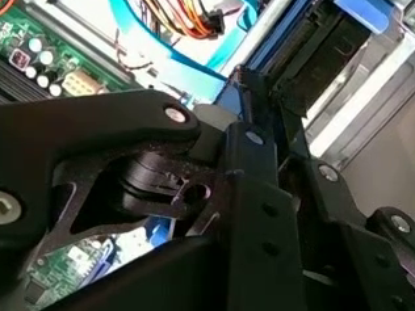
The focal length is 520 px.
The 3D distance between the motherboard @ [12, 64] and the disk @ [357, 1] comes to 25 cm.
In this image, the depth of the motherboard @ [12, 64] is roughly 33 cm.
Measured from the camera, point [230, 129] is 12 cm away.
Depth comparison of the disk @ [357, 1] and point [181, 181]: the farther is the disk @ [357, 1].
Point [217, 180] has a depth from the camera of 11 cm.
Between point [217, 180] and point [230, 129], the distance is 2 cm.
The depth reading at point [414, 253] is 11 cm.
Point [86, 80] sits 32 cm from the camera.
